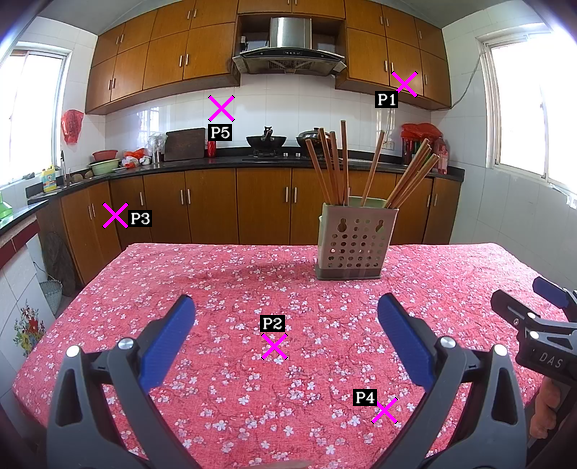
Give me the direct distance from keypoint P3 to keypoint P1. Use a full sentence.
Keypoint P3 and keypoint P1 sit about 2700 mm from each other.

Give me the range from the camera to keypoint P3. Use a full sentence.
The z-distance from the camera to keypoint P3 is 1471 mm.

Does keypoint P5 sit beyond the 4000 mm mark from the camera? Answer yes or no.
No.

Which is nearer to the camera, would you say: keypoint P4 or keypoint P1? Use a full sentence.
In the depth comparison of keypoint P4 and keypoint P1, the closer one is keypoint P4.

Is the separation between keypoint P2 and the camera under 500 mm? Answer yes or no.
Yes.

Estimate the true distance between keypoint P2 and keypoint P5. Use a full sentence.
The distance of keypoint P2 from keypoint P5 is about 2046 mm.

